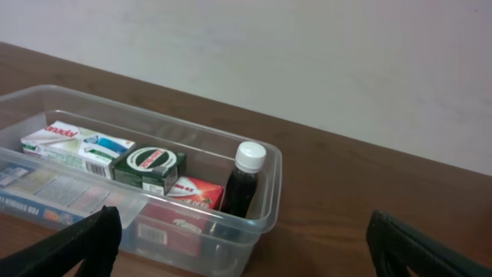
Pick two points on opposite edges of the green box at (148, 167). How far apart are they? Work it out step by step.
Real span ≈ 6.7 cm
Endpoints: (121, 159), (179, 176)
Span in pixels = √((179 - 121)² + (176 - 159)²) = 60 px
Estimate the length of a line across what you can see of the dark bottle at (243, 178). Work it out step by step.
Real span ≈ 2.9 cm
Endpoints: (230, 174), (257, 182)
Span in pixels = √((257 - 230)² + (182 - 174)²) = 28 px
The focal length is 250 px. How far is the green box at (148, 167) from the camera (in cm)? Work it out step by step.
Depth = focal length · real span / span in pixels = 250 · 6.7 / 60 = 27.9 cm
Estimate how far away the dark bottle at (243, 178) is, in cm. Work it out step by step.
Depth = focal length · real span / span in pixels = 250 · 2.9 / 28 = 25.9 cm
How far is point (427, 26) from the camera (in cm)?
48.2
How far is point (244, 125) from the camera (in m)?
0.55
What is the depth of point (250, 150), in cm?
25.1
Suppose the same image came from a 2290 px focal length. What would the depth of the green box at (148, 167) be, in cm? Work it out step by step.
Depth = focal length · real span / span in pixels = 2290 · 6.7 / 60 = 255.7 cm
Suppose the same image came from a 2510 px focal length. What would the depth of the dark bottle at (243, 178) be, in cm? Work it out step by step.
Depth = focal length · real span / span in pixels = 2510 · 2.9 / 28 = 260.0 cm
